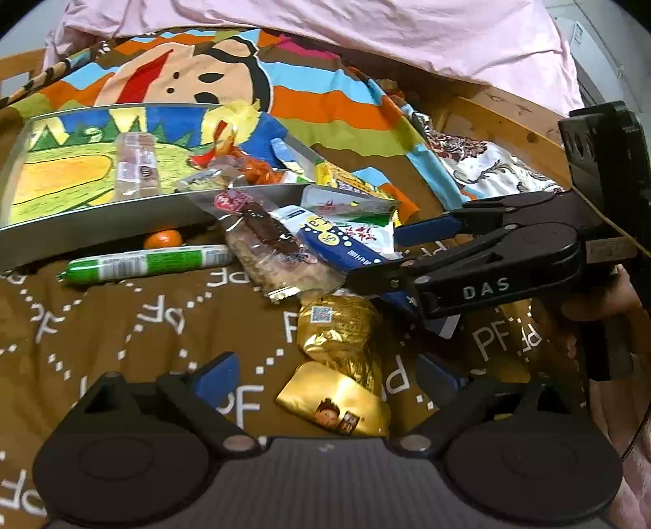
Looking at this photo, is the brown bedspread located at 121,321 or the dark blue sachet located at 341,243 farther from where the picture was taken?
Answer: dark blue sachet
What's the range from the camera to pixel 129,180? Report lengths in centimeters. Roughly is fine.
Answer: 19
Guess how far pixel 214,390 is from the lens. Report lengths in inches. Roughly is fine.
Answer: 4
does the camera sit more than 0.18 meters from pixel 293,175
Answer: yes
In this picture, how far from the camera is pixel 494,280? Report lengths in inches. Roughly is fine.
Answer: 5
